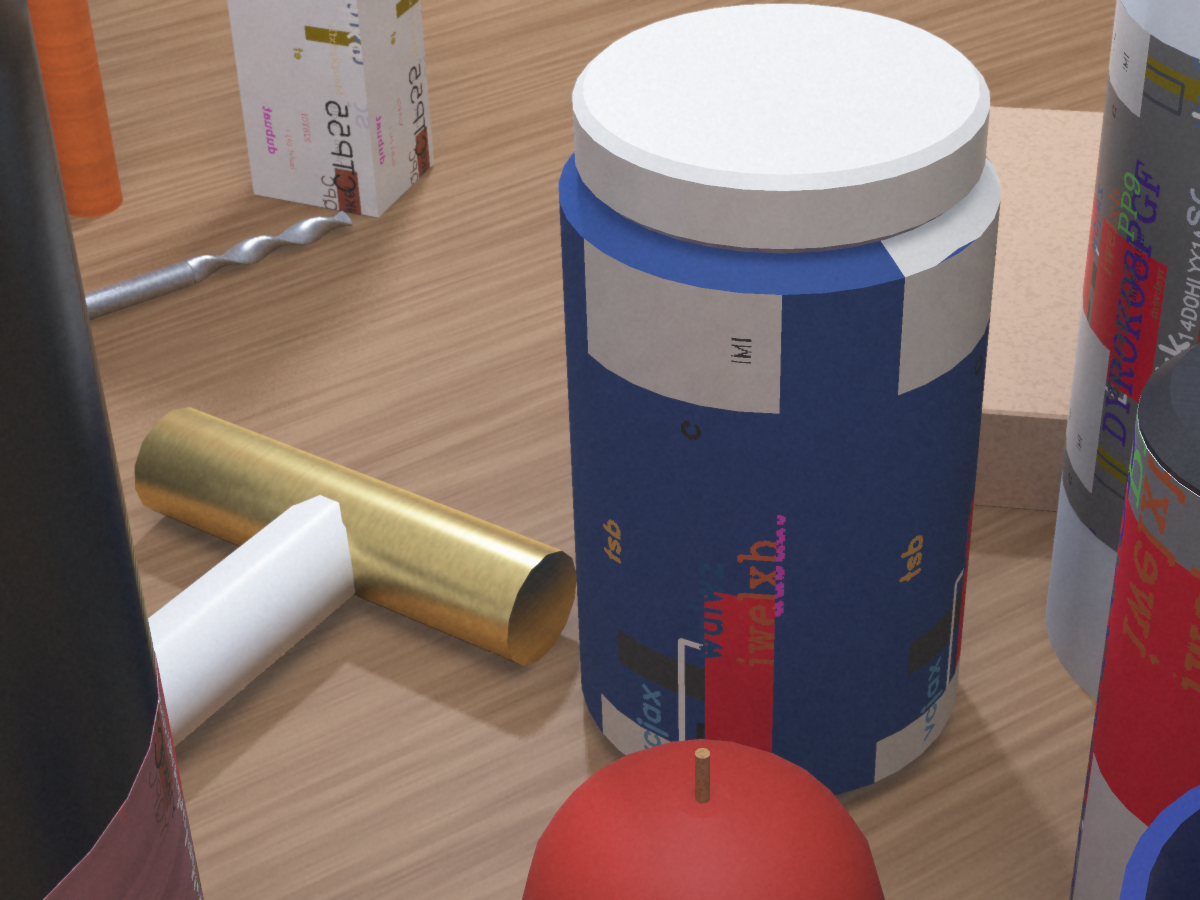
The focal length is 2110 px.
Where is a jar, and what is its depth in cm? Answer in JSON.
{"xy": [777, 380], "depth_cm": 36.7}
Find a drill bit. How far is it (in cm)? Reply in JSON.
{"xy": [205, 266], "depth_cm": 61.2}
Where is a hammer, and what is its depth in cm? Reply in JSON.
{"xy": [324, 561], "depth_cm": 46.9}
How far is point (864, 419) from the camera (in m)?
0.37
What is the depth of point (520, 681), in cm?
46.6
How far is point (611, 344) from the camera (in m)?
0.38
